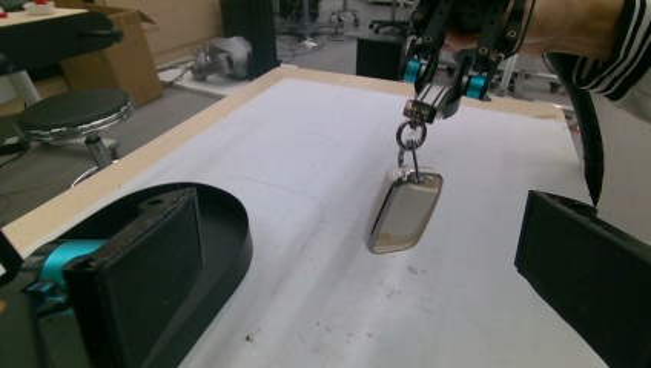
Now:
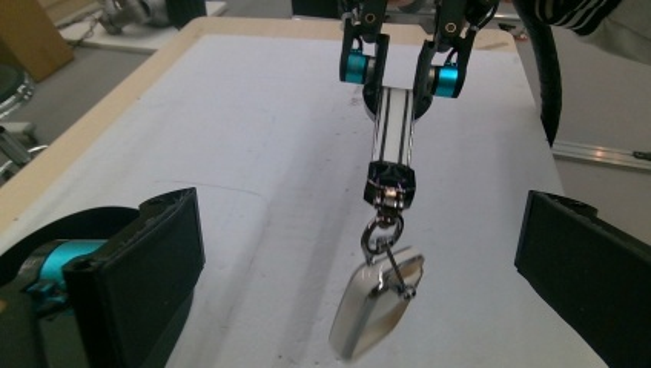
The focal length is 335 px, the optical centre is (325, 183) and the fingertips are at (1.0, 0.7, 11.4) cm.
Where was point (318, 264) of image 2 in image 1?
[361, 258]
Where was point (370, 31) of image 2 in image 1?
[427, 48]
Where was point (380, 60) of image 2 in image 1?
[429, 66]
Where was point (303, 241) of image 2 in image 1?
[349, 239]
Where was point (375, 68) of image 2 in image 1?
[425, 70]
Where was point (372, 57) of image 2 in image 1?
[424, 64]
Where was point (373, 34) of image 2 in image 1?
[428, 50]
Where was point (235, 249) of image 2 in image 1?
[290, 235]
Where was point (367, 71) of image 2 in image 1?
[420, 72]
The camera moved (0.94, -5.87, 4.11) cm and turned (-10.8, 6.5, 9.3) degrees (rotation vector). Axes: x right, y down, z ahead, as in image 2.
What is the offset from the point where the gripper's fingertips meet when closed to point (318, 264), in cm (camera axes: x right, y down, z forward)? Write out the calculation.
Match in image 1: (361, 258)
Lens distortion: small
Corrected for the turn = (361, 258) rotated by (10.8, -6.5, -9.3) degrees = (329, 190)
Parallax in y = 190 − 264 = -74 px
Pixels from centre = 190 − 183 = 7 px
Depth = (focal length × move down − pixels from centre × move ahead) / parallax = (335 × (-5.87) − 7 × 4.11) / (-74) = (-1966.45 − 28.77) / (-74) = -1995.22 / (-74) = 27.0 cm
Right of the camera = (x − centre x) × depth / focal length = (318 − 325) × 27.0 / 335 = -0.6 cm
Down from the camera = (y − centre y) × depth / focal length = (264 − 183) × 27.0 / 335 = 6.5 cm
Offset = (right, down, depth) − fingertips = (-0.6, 6.5, 27.0) − (1.0, 0.7, 11.4) = (-1.6, 5.8, 15.6) cm
If I closed now, would that point be between the fingertips? no
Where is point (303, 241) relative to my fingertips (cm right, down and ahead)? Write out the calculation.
Match in image 1: (349, 239)
Lens distortion: small
Corrected for the turn = (349, 239) rotated by (10.8, -6.5, -9.3) degrees = (314, 174)
Parallax in y = 174 − 241 = -67 px
Pixels from centre = 174 − 183 = -9 px
Depth = (focal length × move down − pixels from centre × move ahead) / parallax = (335 × (-5.87) − (-9) × 4.11) / (-67) = (-1966.45 − (-36.99)) / (-67) = -1929.46 / (-67) = 28.8 cm
Right of the camera = (x − centre x) × depth / focal length = (303 − 325) × 28.8 / 335 = -1.9 cm
Down from the camera = (y − centre y) × depth / focal length = (241 − 183) × 28.8 / 335 = 5.0 cm
Offset = (right, down, depth) − fingertips = (-1.9, 5.0, 28.8) − (1.0, 0.7, 11.4) = (-2.9, 4.3, 17.4) cm
If I closed now, would that point be between the fingertips? no
